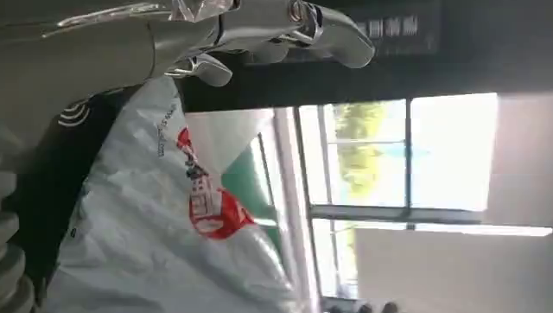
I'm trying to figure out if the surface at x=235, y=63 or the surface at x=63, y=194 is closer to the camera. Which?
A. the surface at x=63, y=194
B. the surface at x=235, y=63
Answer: A
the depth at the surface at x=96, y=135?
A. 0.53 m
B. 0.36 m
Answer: B
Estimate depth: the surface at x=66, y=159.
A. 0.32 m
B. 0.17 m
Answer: A
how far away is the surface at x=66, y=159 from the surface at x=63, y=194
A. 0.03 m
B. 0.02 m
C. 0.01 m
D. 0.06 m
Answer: A
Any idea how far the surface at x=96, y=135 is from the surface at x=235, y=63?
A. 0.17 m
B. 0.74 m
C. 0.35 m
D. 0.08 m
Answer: A
